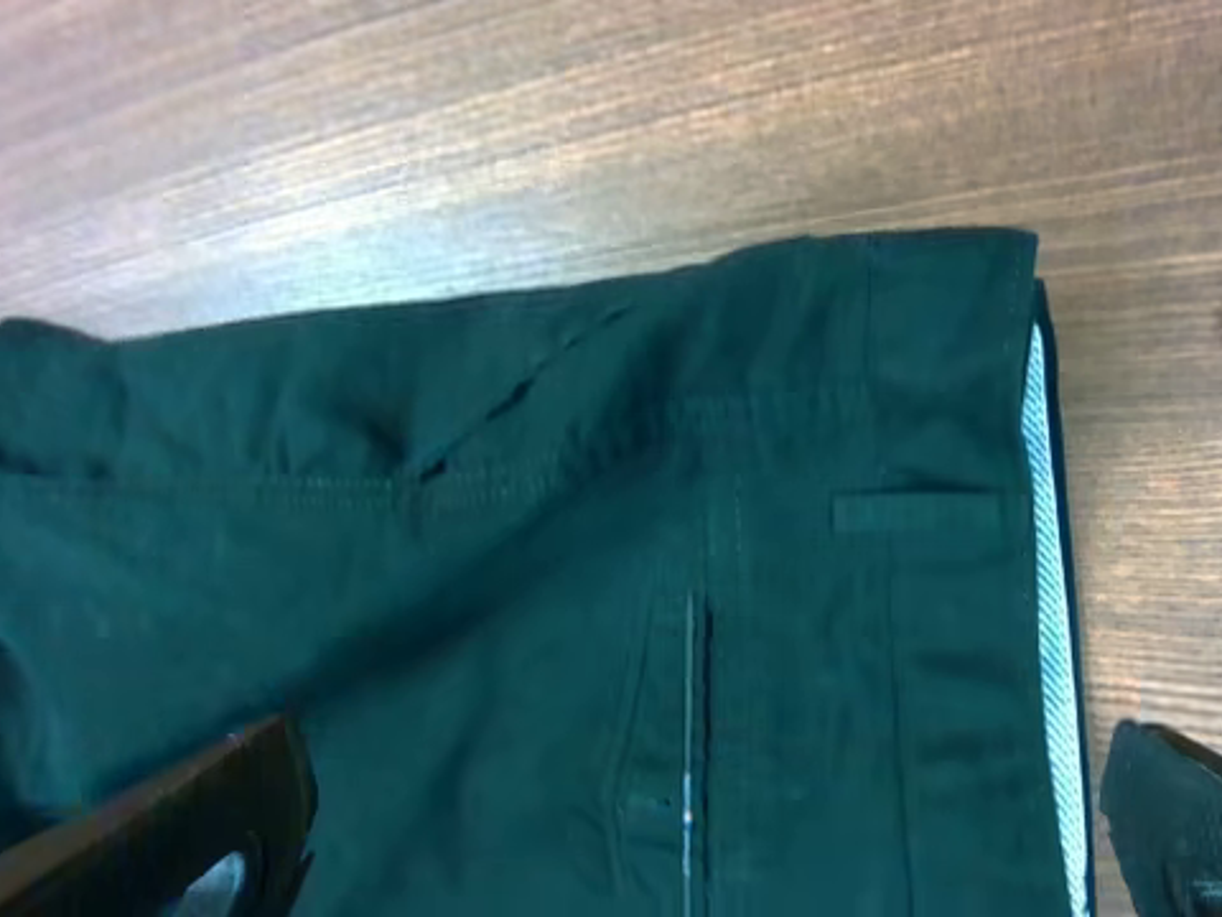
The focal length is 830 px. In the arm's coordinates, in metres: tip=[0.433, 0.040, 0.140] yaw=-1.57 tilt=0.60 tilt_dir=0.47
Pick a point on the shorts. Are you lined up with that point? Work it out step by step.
Shorts: pixel (556, 561)
Going straight down, the gripper lands at: (879, 632)
Error right in the image ≈ -0.106 m
Error up in the image ≈ 0.018 m
Image right, in the arm's axes = (cos(yaw), sin(yaw)) = (cos(-1.57), sin(-1.57)) = (0.001, -1.000)
Image up, in the arm's axes = (-sin(yaw), cos(yaw)) = (1.000, 0.001)
Move = error right × image right + error up × image up = -0.106 × (0.001, -1.000) + 0.018 × (1.000, 0.001) = (0.018, 0.106) m
New position = tip + move = (0.433, 0.040) + (0.018, 0.106) = (0.451, 0.146) m
Distance to move = √(0.018² + 0.106²) = 0.108 m
Lined up (within 0.02 m)? 0.108 ≥ 0.02, so no
